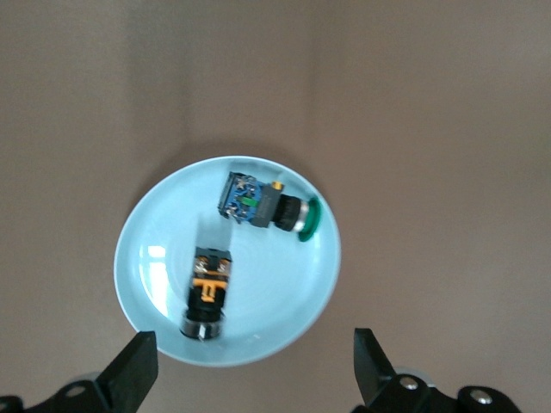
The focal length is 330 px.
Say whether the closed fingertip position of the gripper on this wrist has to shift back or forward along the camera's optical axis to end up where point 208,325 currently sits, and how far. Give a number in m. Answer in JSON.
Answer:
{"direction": "forward", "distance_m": 0.093}

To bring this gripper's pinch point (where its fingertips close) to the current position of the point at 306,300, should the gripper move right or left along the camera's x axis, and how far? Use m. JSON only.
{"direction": "right", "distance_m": 0.037}

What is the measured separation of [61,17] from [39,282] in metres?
0.189

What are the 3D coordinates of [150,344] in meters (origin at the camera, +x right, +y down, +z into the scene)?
(-0.056, 0.058, 0.144)

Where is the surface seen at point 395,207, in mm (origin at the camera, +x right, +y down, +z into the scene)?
(115, -2, 326)

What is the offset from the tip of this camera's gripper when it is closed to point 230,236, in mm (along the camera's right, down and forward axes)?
(-30, -40, 120)

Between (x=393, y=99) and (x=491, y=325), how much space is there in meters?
0.310

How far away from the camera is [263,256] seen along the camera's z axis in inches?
11.69

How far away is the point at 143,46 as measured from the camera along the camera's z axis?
0.233 metres

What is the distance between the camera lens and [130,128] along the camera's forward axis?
9.60 inches

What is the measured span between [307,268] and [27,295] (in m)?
0.226

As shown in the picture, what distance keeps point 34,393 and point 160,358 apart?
0.326 ft

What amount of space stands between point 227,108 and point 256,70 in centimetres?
3.7

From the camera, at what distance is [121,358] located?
12.4cm

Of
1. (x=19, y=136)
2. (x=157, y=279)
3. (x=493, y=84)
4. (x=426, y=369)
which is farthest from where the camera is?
(x=426, y=369)

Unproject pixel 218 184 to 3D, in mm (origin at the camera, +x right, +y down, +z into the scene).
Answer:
(-48, -21, 268)

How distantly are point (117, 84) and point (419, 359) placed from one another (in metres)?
0.413

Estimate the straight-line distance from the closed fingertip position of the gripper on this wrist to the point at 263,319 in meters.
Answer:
0.155

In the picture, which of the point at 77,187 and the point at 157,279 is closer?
the point at 77,187

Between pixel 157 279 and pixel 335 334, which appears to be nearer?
pixel 157 279

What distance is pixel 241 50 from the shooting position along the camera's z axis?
0.252 meters

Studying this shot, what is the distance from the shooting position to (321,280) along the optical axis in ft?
1.018

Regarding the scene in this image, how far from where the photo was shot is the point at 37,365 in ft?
0.874

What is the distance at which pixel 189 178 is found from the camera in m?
0.256

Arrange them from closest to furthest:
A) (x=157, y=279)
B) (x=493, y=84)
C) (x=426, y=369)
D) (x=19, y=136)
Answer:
(x=19, y=136) < (x=157, y=279) < (x=493, y=84) < (x=426, y=369)

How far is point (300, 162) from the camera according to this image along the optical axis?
287 millimetres

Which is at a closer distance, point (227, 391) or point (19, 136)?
point (19, 136)
